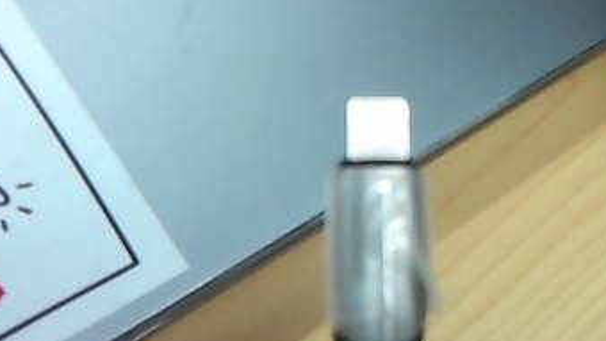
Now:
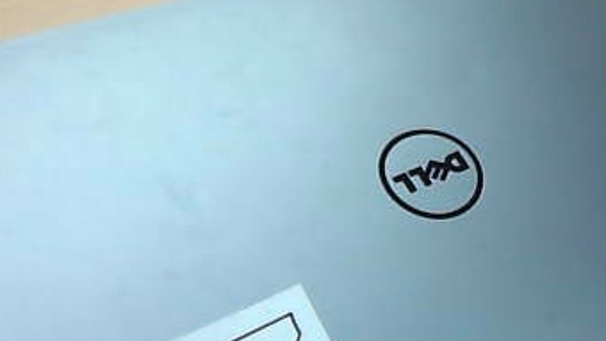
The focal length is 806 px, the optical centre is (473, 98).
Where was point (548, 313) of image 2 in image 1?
out of view
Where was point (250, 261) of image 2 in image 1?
out of view
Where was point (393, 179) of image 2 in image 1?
out of view
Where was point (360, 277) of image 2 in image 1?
out of view
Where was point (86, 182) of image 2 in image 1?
out of view
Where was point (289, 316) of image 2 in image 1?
out of view
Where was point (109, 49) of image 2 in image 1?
out of view
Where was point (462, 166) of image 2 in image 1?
out of view
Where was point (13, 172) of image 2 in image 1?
out of view
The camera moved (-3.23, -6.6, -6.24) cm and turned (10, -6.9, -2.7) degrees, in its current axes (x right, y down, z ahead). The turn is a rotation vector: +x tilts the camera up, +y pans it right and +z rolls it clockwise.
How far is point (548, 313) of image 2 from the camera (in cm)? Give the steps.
In image 1: out of view, so can't triangulate
Depth ≈ 27.9 cm
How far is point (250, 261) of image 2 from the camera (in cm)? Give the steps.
In image 1: out of view, so can't triangulate
Depth ≈ 26.3 cm
